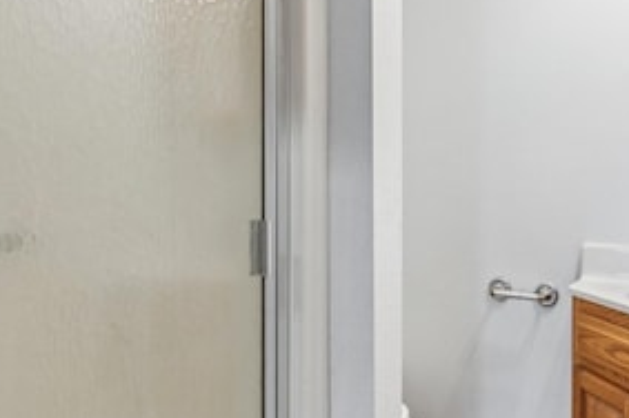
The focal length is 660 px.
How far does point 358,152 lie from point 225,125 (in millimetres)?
216

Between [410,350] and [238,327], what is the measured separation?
142 cm

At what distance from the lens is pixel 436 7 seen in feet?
7.24

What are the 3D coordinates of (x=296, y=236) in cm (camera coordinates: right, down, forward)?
(-2, 4, 109)

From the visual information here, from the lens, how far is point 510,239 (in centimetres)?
212

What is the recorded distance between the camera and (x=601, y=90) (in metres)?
1.92

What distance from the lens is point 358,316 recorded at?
1093mm

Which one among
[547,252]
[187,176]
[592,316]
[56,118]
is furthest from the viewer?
[547,252]

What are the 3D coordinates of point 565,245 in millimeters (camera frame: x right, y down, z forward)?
(794, 114, 2024)

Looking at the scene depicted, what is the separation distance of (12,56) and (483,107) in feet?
5.49

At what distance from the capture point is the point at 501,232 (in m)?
2.14

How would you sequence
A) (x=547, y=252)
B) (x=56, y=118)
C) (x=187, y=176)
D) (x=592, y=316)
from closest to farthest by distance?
(x=56, y=118), (x=187, y=176), (x=592, y=316), (x=547, y=252)

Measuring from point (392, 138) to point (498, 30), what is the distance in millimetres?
1189

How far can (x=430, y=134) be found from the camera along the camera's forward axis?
88.8 inches

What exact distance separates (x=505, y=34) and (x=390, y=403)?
54.8 inches

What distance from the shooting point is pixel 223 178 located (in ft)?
3.30

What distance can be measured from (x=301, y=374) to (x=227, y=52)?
0.52m

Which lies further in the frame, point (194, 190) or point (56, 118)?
point (194, 190)

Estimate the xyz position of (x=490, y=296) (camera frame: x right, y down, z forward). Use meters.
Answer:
(0.59, 0.29, 2.17)

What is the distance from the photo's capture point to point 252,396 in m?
1.09

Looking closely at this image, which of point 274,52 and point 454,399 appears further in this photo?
point 454,399

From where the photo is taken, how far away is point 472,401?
7.34 ft

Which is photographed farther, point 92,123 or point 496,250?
point 496,250
